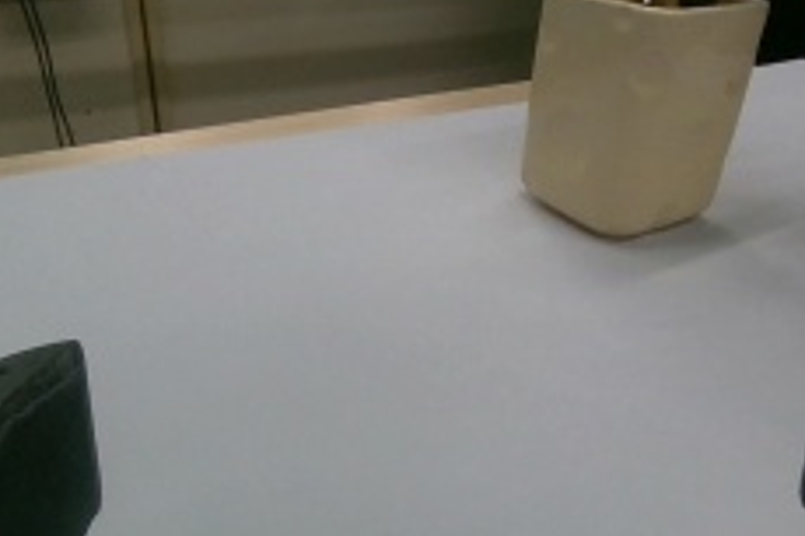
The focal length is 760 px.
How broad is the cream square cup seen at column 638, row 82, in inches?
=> 3.8 inches
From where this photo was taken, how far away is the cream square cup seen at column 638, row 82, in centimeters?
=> 32.2 centimeters
